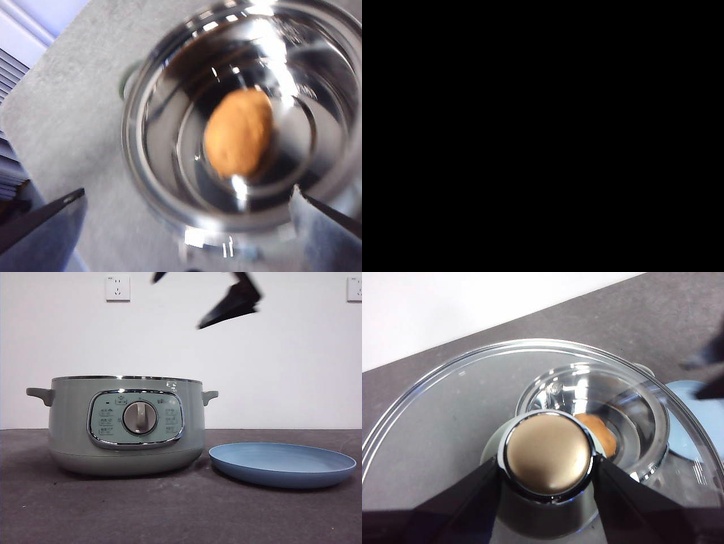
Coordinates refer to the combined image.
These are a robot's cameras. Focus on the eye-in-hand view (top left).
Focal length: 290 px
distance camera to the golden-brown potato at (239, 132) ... 11 inches
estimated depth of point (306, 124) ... 13 inches
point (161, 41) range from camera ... 12 inches
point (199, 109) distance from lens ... 14 inches
